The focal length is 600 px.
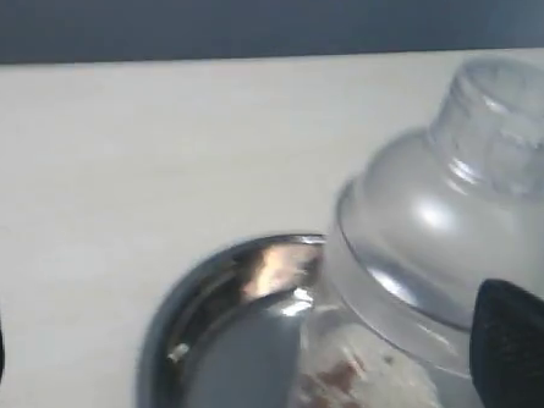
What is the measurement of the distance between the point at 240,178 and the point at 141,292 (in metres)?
0.14

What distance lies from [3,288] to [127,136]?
0.19 meters

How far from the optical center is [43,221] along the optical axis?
1.367 feet

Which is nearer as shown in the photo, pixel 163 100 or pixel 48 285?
pixel 48 285

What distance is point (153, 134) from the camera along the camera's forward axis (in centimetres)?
52.0

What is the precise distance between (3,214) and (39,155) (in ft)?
0.24

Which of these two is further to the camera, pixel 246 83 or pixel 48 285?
pixel 246 83

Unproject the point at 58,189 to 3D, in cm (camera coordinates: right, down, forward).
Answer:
(-16.1, -1.0, 44.4)

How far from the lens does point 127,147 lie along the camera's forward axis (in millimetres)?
499

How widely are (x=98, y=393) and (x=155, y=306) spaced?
0.07 meters

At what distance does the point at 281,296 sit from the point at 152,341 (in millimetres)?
102

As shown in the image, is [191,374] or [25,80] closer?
[191,374]

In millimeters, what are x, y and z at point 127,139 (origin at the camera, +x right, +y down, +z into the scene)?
(-124, -55, 507)

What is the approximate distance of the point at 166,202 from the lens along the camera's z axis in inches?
17.93

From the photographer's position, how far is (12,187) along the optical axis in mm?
438

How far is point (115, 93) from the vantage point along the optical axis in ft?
1.84

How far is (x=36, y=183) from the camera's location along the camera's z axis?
44.5 cm

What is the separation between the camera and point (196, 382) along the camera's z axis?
33.9 cm

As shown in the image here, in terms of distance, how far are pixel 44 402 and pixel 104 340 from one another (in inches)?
1.89

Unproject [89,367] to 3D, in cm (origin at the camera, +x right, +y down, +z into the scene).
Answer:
(-10.2, 9.1, 34.0)

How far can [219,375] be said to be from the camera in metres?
0.35
